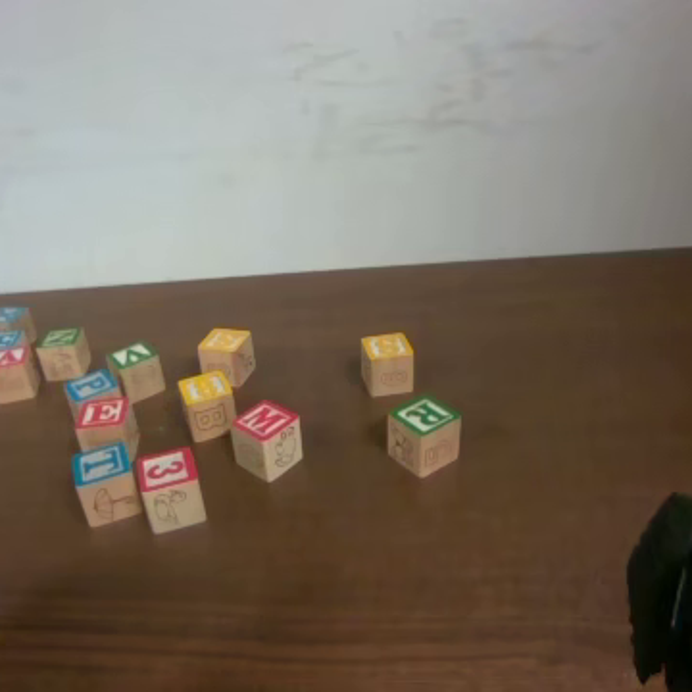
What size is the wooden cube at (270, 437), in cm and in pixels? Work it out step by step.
True span ≈ 4.6 cm
Edges: (237, 462), (298, 418)
Apparent span = √((298 − 237)² + (462 − 418)²) = 75 px
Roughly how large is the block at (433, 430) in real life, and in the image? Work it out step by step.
True span ≈ 4.6 cm
Edges: (389, 453), (459, 417)
Apparent span = √((459 − 389)² + (453 − 417)²) = 79 px
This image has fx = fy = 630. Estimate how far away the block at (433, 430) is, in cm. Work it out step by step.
Distance = focal length × true span / apparent span = 630 × 4.6 / 79 = 36.7 cm
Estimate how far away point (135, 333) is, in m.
0.55
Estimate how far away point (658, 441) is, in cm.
36.3
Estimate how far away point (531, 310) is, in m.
0.52
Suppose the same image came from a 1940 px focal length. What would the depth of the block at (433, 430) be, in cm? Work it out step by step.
Distance = focal length × true span / apparent span = 1940 × 4.6 / 79 = 113.0 cm
